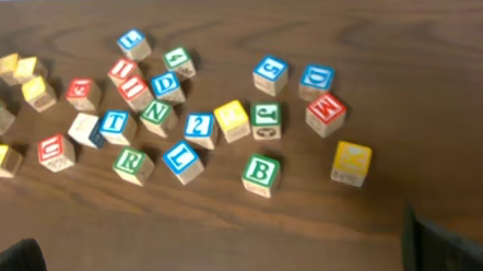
**Question:** narrower than 2 inches, the cube near column 183, row 160? Answer yes or no.
**Answer:** yes

